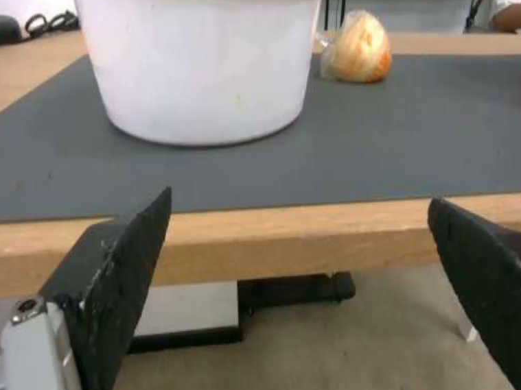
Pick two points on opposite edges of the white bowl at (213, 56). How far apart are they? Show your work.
Physical span ≈ 18.3 cm
Edges: (87, 47), (310, 64)
Span in the image = √((310 − 87)² + (64 − 47)²) = 224 px
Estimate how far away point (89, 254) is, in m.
0.09
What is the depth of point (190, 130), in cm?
26.7
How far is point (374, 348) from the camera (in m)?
1.17
